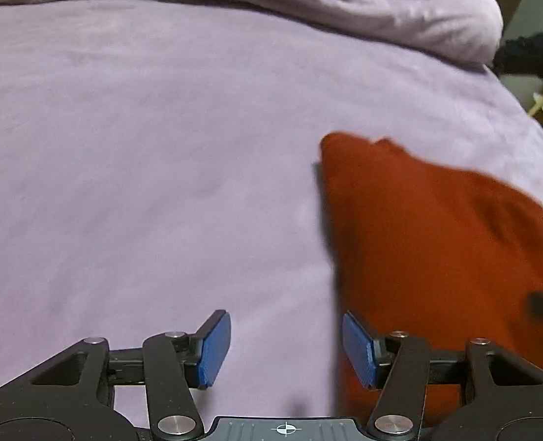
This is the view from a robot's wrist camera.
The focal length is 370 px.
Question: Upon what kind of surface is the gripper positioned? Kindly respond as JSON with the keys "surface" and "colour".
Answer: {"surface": "cloth-covered surface", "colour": "pale lavender"}

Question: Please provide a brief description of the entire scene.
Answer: A rust-coloured piece of fabric lies on the right side of a pale lavender, cloth-covered surface. Black mechanical gripper parts with blue pads extend along the bottom edge of the view. A raised, padded-looking edge in a similar pale shade appears at the top right.

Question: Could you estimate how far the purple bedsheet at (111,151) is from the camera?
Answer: ~30.6 cm.

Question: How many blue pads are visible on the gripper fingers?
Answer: Two blue pads.

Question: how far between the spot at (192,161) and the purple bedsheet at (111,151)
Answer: ~7.6 cm.

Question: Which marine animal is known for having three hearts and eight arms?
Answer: The octopus.

